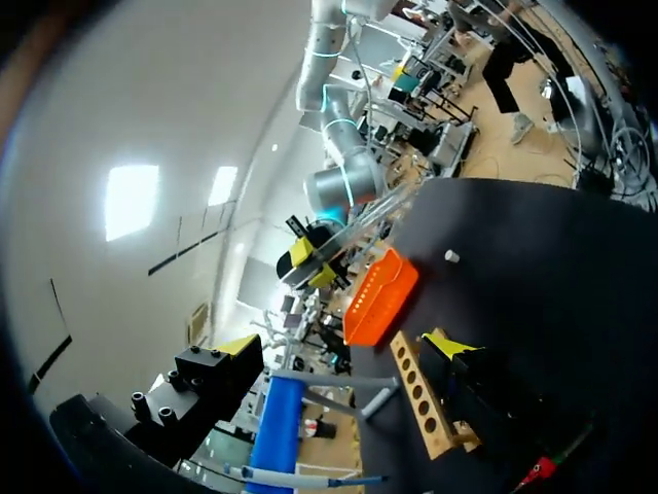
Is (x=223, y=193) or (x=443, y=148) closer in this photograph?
(x=443, y=148)

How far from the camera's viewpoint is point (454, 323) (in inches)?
13.82

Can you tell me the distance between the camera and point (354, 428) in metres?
1.733

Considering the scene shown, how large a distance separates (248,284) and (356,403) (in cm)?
613.3

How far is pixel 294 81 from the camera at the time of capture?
2937 millimetres

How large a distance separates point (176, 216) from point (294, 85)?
303.2 cm

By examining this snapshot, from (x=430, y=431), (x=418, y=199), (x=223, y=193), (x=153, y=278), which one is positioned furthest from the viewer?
(x=223, y=193)

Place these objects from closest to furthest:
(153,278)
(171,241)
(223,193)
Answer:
(153,278) < (171,241) < (223,193)

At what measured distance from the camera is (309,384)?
398mm

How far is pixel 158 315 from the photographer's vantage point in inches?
82.44

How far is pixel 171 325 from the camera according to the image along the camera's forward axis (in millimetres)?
2489

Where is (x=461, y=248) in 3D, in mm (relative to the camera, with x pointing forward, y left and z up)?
(419, -261, 20)

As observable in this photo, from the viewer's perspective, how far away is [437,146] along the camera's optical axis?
1.811 meters

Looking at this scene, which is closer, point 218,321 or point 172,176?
point 172,176

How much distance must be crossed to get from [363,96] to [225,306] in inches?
213.59

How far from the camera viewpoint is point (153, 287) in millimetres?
1880

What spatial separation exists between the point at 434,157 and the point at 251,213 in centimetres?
396.6

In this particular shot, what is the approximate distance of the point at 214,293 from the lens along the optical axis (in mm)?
4160

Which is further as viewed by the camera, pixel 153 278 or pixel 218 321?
pixel 218 321

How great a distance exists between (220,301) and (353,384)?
496.1 centimetres

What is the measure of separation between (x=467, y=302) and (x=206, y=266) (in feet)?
13.057

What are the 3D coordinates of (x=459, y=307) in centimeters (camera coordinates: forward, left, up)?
(35.9, -22.3, -9.3)

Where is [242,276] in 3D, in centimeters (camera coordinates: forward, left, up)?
(590.6, 283.8, -54.2)
